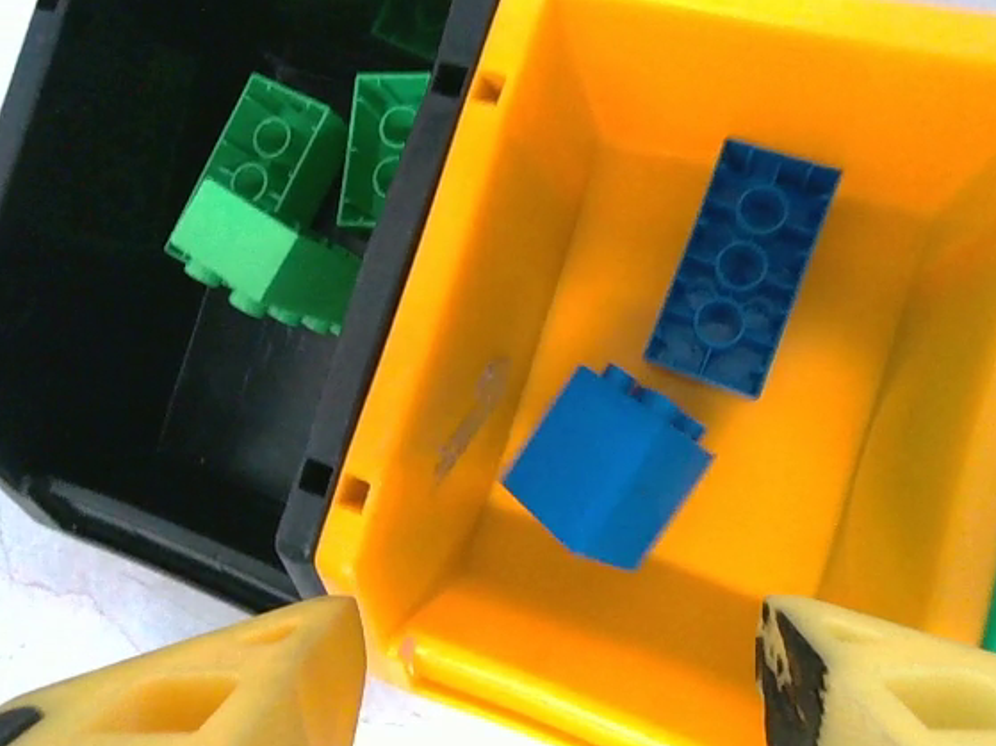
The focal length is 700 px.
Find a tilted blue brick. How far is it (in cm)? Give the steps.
Position in the image: (608, 465)
Opposite edges: (557, 539), (659, 393)
Size in pixels = √((659 - 557)² + (539 - 393)²) = 178 px
True size ≈ 4.2 cm
Depth = focal length × true size / size in pixels = 700 × 4.2 / 178 = 16.5 cm
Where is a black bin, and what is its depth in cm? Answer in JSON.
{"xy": [93, 383], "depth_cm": 21.3}
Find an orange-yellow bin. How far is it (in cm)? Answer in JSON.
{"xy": [521, 154], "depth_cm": 15.7}
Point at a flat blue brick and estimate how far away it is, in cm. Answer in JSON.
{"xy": [743, 267], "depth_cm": 18.5}
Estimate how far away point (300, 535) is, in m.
0.147
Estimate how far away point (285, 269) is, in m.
0.171
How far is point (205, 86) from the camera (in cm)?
21.9
